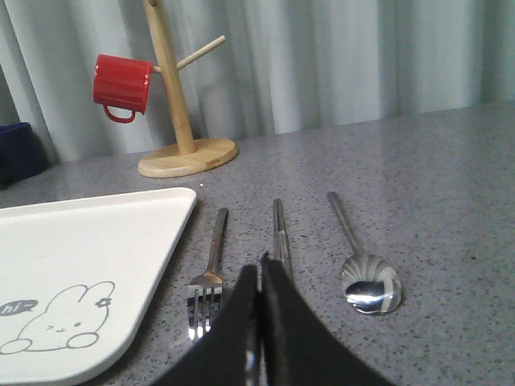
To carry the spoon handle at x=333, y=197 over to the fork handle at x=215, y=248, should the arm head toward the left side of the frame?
Yes.
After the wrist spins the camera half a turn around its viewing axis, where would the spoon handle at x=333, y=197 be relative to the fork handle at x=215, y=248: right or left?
Left.
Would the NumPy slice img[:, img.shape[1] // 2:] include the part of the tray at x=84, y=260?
No.
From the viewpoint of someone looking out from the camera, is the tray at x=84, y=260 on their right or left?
Left.
